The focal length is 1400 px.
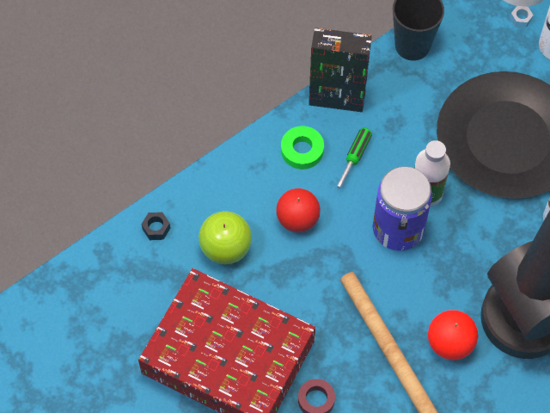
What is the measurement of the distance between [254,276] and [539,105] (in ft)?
1.82

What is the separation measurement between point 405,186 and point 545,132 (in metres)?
0.33

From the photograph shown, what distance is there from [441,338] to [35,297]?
0.62m

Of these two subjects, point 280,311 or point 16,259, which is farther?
point 16,259

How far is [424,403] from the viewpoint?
80.51 inches

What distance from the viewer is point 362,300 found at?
2117mm

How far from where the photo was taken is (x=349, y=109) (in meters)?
2.29

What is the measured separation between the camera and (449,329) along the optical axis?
2.05 m

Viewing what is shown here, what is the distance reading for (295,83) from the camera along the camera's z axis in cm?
335.4

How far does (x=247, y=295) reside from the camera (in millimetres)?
2081

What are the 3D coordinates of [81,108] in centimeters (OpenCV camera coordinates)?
(-46.1, -23.2, 332.2)

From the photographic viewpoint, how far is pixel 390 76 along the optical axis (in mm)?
2323

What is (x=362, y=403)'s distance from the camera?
207.1 centimetres

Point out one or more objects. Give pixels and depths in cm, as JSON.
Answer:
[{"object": "screwdriver", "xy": [356, 151], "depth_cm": 223.6}, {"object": "nut", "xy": [523, 12], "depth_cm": 237.0}]

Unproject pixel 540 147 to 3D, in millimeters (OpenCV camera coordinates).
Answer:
(430, -95, 2259)

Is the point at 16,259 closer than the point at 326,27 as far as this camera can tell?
Yes

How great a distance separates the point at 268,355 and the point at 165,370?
15.1 cm

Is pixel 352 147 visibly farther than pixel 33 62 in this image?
No
